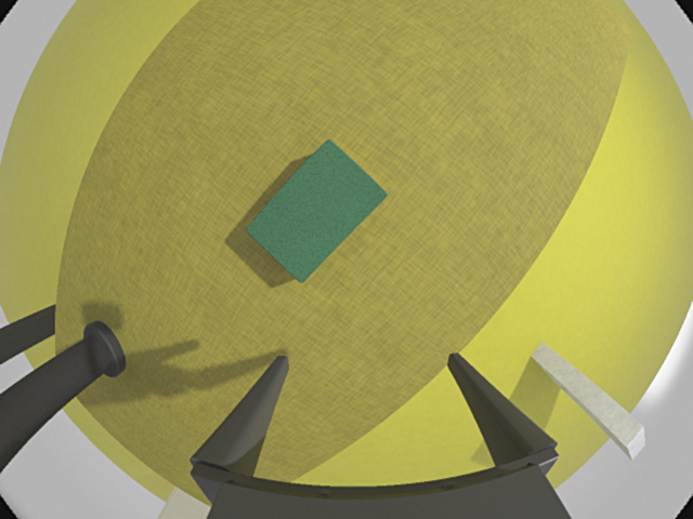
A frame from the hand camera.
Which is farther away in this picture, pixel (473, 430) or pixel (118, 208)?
Pixel (473, 430)
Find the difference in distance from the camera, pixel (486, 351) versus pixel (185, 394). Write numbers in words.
Ninety-nine centimetres
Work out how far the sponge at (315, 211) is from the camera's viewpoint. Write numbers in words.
Twenty centimetres
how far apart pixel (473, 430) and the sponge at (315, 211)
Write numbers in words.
One hundred ninety-three centimetres
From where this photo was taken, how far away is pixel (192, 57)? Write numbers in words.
Nineteen centimetres
